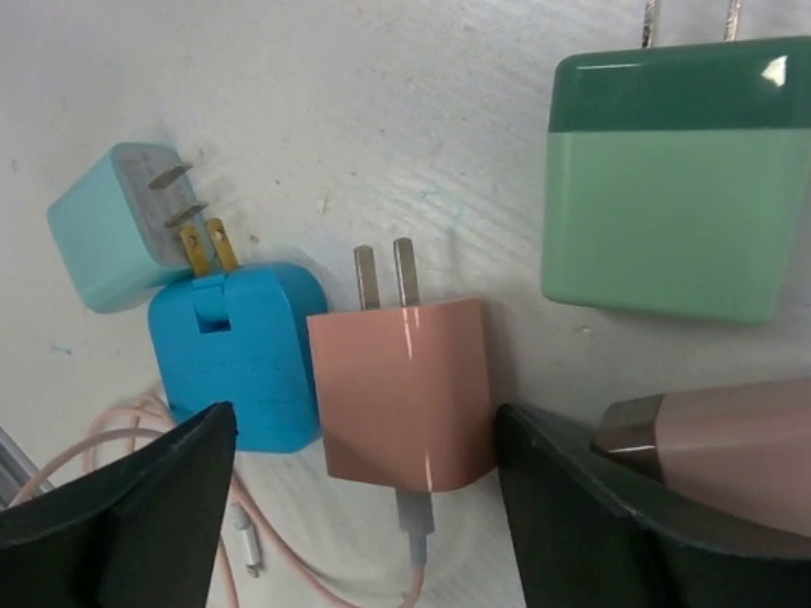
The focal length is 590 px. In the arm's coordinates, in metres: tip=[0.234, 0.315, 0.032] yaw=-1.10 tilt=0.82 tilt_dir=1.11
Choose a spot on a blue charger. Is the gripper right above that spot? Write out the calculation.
Blue charger: pixel (229, 331)
Where the gripper would land: (363, 418)
Error right in the picture ≈ -0.052 m
Error up in the picture ≈ 0.015 m
Picture right, in the arm's axes = (cos(yaw), sin(yaw)) = (cos(-1.10), sin(-1.10)) = (0.454, -0.891)
Picture up, in the arm's axes = (-sin(yaw), cos(yaw)) = (0.891, 0.454)
Move = error right × picture right + error up × picture up = -0.052 × (0.454, -0.891) + 0.015 × (0.891, 0.454) = (-0.010, 0.053) m
New position = tip + move = (0.234, 0.315) + (-0.010, 0.053) = (0.224, 0.368) m
Length of the move = √((-0.010)² + 0.053²) = 0.054 m
Lined up (within 0.02 m)? 0.054 ≥ 0.02, so no
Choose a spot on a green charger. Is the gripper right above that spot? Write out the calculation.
Green charger: pixel (682, 143)
Where the gripper would land: (363, 418)
Error right in the picture ≈ 0.065 m
Error up in the picture ≈ 0.062 m
Picture right, in the arm's axes = (cos(yaw), sin(yaw)) = (cos(-1.10), sin(-1.10)) = (0.454, -0.891)
Picture up, in the arm's axes = (-sin(yaw), cos(yaw)) = (0.891, 0.454)
Move = error right × picture right + error up × picture up = 0.065 × (0.454, -0.891) + 0.062 × (0.891, 0.454) = (0.085, -0.030) m
New position = tip + move = (0.234, 0.315) + (0.085, -0.030) = (0.319, 0.285) m
Length of the move = √(0.085² + (-0.030)²) = 0.090 m
Lined up (within 0.02 m)? 0.090 ≥ 0.02, so no
